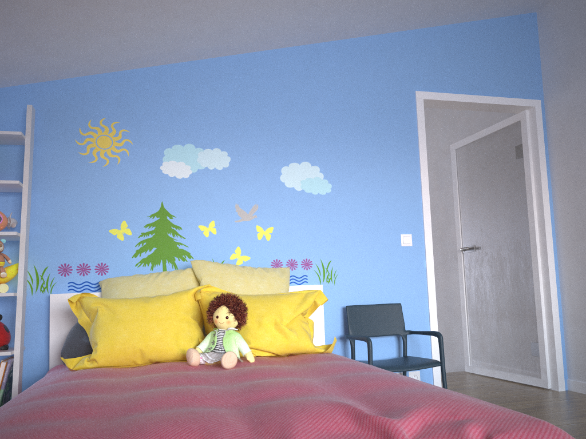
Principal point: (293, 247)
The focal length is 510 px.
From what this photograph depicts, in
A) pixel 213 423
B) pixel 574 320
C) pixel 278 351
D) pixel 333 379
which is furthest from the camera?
pixel 574 320

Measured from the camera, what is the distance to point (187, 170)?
3.07m

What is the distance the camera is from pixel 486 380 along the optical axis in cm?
407

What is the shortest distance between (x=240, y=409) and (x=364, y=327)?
73.8 inches

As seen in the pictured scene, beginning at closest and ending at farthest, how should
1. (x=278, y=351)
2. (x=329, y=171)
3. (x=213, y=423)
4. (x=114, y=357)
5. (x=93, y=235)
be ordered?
(x=213, y=423), (x=114, y=357), (x=278, y=351), (x=93, y=235), (x=329, y=171)

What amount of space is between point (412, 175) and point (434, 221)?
6.58ft

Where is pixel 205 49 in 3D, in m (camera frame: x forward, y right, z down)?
(3.03, -0.53, -1.19)

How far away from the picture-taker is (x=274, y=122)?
3238mm

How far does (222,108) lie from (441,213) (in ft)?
9.42

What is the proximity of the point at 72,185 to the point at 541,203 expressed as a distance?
3.18 metres

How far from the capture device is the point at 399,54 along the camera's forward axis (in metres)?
3.52

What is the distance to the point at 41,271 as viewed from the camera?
2804 millimetres

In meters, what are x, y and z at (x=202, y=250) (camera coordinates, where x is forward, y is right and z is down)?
(3.04, -0.54, 0.02)

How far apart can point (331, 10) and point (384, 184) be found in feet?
3.69

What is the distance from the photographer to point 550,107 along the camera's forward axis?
3.73 meters

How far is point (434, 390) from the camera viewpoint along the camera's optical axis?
1496mm

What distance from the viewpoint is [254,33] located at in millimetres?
2995

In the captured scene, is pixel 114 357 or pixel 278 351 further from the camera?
pixel 278 351

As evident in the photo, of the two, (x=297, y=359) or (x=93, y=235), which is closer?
(x=297, y=359)

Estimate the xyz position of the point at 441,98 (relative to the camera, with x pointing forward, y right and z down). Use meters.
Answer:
(3.56, 1.04, -1.05)

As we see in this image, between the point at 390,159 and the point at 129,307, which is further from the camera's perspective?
the point at 390,159

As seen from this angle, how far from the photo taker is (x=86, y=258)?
287 cm

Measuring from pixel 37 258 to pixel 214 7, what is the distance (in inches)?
65.3
